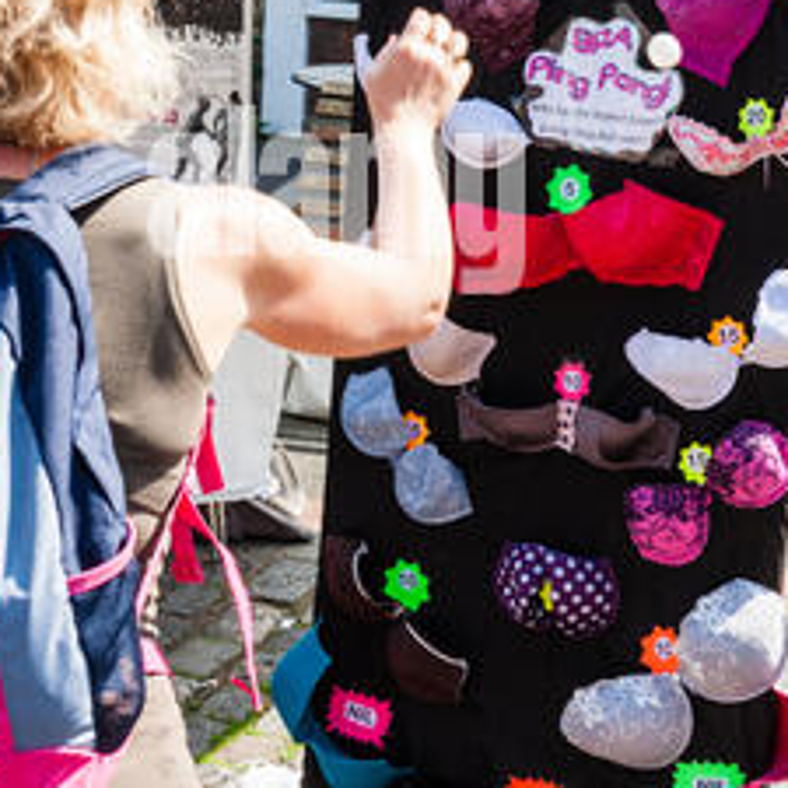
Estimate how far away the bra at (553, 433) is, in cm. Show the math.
Endpoints: (457, 422), (677, 445)
True span ≈ 34.3 cm
Span in pixels = √((677 - 457)² + (445 - 422)²) = 221 px
Focal length ≈ 1750 px
Depth = focal length × true span / span in pixels = 1750 × 34.3 / 221 = 271.6 cm
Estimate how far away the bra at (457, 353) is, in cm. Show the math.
Endpoints: (412, 344), (478, 379)
True span ≈ 11.7 cm
Span in pixels = √((478 - 412)² + (379 - 344)²) = 75 px
Depth = focal length × true span / span in pixels = 1750 × 11.7 / 75 = 273.0 cm
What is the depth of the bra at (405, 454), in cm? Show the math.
Endpoints: (350, 374), (455, 523)
True span ≈ 29.5 cm
Span in pixels = √((455 - 350)² + (523 - 374)²) = 182 px
Depth = focal length × true span / span in pixels = 1750 × 29.5 / 182 = 283.7 cm
